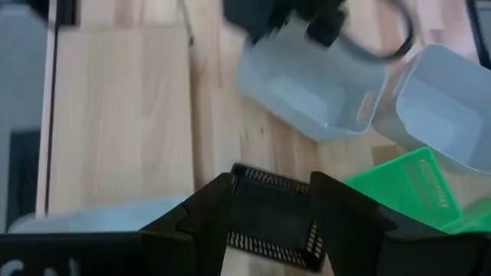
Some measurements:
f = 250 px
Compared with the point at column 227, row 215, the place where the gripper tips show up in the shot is higher.
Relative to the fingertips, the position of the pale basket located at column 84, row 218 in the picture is lower.
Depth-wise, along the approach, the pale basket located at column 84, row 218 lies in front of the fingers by 18.6 cm.
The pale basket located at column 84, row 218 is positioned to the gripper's left.
